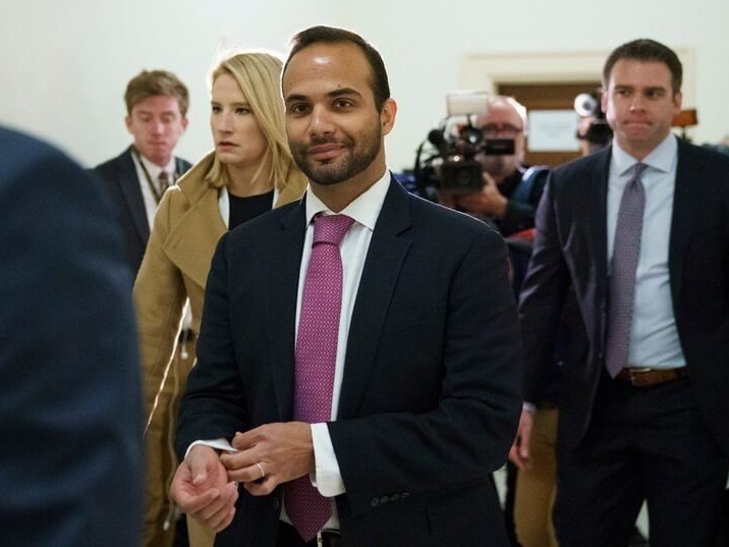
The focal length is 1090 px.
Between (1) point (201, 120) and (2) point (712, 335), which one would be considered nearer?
(2) point (712, 335)

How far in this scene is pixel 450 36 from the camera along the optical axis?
22.7ft

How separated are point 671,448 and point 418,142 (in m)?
4.49

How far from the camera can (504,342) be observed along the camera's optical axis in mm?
1715

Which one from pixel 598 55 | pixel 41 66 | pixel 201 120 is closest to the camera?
pixel 41 66

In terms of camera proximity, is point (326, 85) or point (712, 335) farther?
point (712, 335)

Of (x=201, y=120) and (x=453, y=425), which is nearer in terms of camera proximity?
(x=453, y=425)

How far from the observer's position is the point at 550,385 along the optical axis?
3154 mm

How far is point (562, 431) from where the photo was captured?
2916 millimetres

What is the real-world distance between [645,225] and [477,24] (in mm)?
4377

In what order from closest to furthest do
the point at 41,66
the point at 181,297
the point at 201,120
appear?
1. the point at 181,297
2. the point at 41,66
3. the point at 201,120

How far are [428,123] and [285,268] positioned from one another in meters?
5.35

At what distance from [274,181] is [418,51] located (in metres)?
4.65

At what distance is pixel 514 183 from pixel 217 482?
217 cm

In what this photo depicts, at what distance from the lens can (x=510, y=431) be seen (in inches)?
67.8

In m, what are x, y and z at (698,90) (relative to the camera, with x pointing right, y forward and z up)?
(2.08, 6.76, 1.14)

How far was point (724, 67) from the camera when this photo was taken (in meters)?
6.71

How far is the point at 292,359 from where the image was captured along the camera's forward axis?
173 cm

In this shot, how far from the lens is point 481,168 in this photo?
3260mm

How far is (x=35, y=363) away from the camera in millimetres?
602

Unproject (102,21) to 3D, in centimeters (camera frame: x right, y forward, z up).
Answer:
(-112, 464, 107)

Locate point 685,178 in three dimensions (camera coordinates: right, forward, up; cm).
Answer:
(81, 274, 24)

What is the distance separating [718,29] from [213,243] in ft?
17.1
